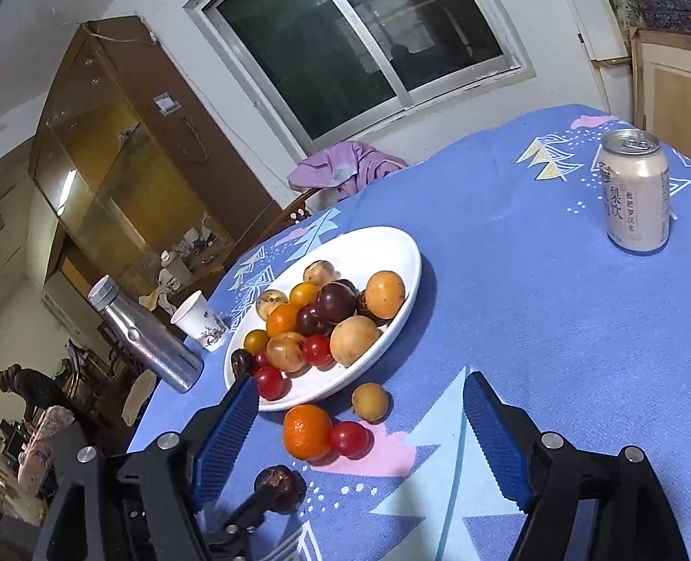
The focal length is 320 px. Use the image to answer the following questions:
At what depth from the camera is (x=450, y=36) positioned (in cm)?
100.8

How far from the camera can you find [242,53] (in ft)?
3.94

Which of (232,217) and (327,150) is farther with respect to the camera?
(232,217)

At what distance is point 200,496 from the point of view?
63 mm

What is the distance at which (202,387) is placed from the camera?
0.42m

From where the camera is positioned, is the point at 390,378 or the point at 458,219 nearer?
the point at 390,378

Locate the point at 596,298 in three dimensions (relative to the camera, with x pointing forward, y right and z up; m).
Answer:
(0.182, 0.187, -0.012)

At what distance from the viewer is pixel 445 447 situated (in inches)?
6.94

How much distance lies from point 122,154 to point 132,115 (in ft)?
0.92

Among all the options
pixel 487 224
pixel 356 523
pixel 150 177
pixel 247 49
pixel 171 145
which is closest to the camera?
pixel 356 523

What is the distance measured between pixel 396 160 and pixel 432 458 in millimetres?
1000

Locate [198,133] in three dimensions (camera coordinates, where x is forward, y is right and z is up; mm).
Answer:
(1214, -669, 669)

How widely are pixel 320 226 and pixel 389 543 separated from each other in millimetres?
526

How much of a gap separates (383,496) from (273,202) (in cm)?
155.4

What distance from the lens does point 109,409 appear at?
8.451 ft

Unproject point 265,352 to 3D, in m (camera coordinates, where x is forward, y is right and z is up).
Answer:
(0.302, -0.080, -0.071)

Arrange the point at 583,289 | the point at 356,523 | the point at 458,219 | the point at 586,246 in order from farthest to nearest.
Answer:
the point at 458,219, the point at 586,246, the point at 583,289, the point at 356,523

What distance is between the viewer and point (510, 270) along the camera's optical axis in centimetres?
25.7

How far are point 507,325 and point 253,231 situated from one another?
4.233 ft

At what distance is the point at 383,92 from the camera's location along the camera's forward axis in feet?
4.16

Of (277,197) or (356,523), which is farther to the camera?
(277,197)

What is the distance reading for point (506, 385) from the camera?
0.18 meters

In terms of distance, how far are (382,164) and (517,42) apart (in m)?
0.84
